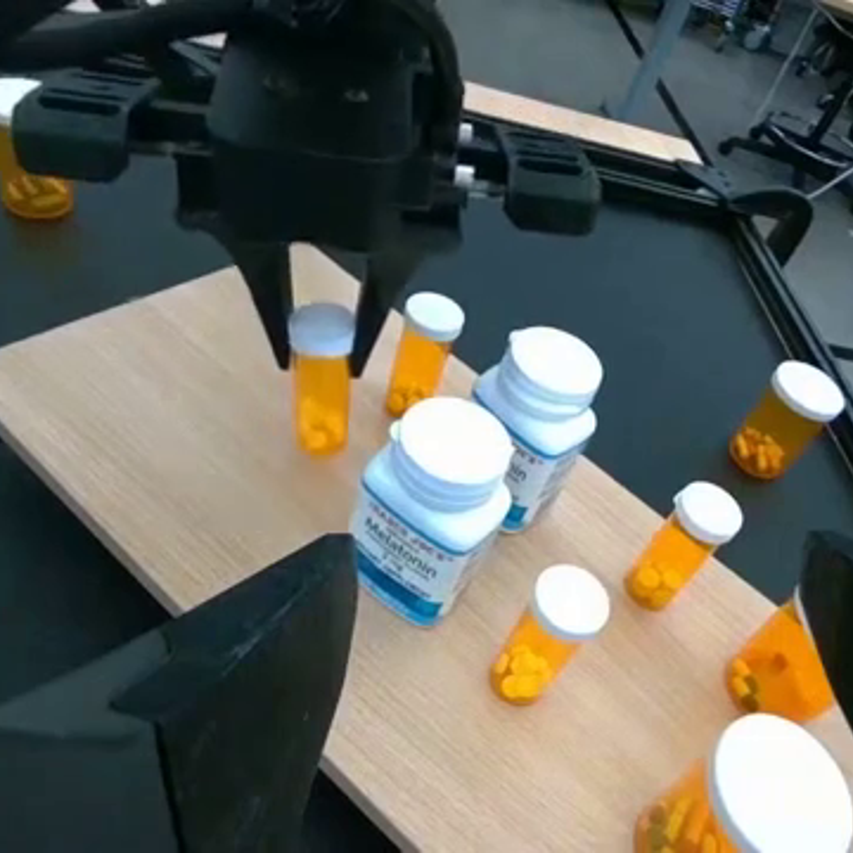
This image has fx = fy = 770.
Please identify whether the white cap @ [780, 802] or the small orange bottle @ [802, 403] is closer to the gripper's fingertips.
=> white cap
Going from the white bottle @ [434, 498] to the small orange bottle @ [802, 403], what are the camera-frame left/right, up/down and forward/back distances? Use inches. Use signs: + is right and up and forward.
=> (7.9, 1.5, 7.9)
